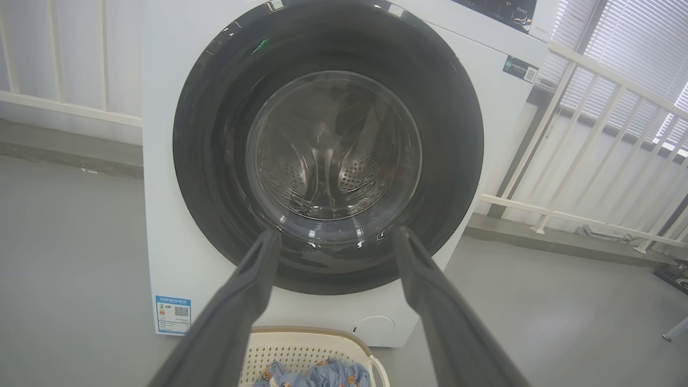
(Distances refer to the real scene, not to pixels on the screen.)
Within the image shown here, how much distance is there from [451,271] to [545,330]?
0.378 m

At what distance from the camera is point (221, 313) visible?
7.1 centimetres

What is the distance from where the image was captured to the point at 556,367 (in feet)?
2.605

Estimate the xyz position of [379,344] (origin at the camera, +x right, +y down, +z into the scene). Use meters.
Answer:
(0.088, 0.350, 0.673)

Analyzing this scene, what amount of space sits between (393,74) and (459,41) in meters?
0.123

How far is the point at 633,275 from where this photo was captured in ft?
5.382

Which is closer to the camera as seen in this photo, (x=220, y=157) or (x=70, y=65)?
(x=220, y=157)

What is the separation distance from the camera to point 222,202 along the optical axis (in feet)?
1.400

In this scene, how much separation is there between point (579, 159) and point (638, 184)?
0.565 metres

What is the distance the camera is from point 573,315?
42.42 inches

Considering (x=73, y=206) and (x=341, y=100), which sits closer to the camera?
(x=341, y=100)

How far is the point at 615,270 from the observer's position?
164.1cm

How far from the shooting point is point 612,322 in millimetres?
1093

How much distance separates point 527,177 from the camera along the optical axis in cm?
160.0

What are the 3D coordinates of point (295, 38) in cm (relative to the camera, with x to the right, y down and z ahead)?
(-6.4, -22.0, 34.3)

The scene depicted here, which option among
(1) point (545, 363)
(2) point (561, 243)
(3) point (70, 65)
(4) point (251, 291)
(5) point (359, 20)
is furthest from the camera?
(2) point (561, 243)

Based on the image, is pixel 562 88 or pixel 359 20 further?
pixel 562 88

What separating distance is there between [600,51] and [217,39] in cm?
192.5

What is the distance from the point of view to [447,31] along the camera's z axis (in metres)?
0.389

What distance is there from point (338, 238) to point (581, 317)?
1.206 m

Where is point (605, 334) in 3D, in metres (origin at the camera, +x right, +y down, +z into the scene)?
(1.034, 0.506, 1.005)

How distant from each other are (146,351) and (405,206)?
60.9cm

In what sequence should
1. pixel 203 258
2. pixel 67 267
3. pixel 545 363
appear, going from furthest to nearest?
pixel 545 363
pixel 67 267
pixel 203 258
